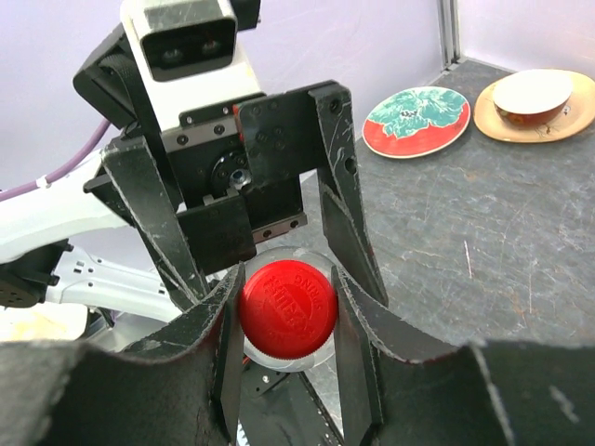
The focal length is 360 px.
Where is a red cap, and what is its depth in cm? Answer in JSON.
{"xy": [288, 304], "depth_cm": 11.3}
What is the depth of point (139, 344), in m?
0.075
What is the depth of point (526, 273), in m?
0.519
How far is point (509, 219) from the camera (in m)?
0.577
